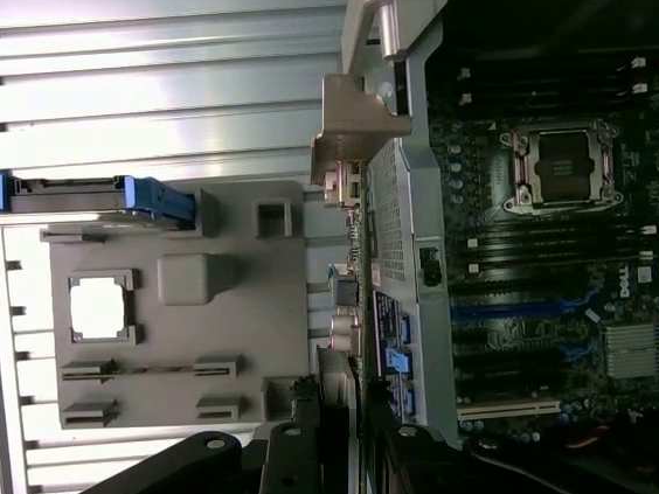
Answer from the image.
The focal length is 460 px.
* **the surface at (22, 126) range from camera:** 396 mm.
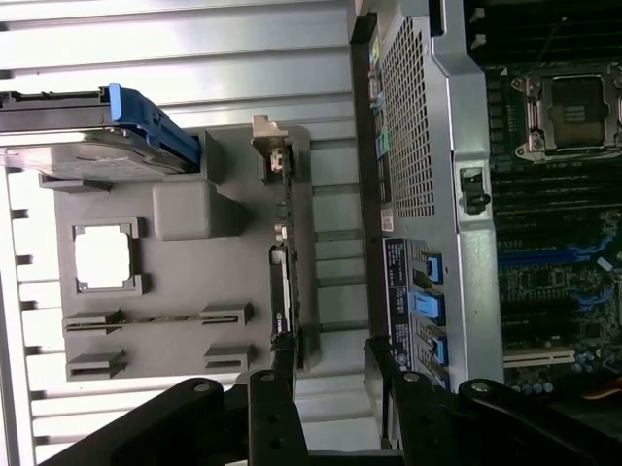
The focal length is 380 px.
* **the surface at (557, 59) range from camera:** 309 mm.
